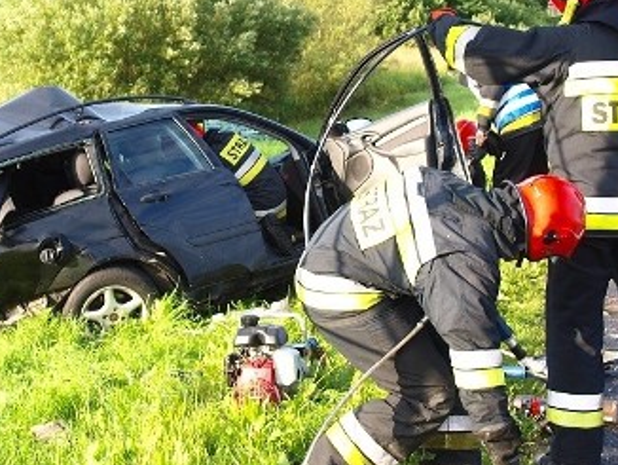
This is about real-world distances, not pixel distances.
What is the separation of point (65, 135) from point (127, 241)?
743mm

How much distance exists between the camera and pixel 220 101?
19.4m

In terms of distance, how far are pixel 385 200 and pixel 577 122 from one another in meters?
1.31

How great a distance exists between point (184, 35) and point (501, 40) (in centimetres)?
1295

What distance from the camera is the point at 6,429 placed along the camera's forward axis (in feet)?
18.8

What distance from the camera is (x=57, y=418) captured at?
235 inches

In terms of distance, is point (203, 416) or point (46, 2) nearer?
point (203, 416)

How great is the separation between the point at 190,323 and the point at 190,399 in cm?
167

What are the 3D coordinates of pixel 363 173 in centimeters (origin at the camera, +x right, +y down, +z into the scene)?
(30, -33, 739)

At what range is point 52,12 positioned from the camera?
17692 millimetres

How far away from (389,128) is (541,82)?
1.83 meters

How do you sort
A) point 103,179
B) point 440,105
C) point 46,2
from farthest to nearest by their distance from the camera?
point 46,2 > point 103,179 > point 440,105

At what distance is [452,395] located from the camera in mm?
4926

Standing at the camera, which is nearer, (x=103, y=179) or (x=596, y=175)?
(x=596, y=175)

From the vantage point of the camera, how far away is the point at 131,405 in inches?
231

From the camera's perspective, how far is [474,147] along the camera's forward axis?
625cm

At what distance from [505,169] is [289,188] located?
2.64 metres

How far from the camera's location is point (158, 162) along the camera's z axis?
806 centimetres

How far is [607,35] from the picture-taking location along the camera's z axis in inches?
219

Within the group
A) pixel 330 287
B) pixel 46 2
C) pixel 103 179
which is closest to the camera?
pixel 330 287

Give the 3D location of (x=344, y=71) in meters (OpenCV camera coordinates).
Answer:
(0.65, -2.98, 24.46)

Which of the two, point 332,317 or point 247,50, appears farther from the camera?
point 247,50

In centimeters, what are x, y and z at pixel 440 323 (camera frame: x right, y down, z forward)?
(43, 29, 434)
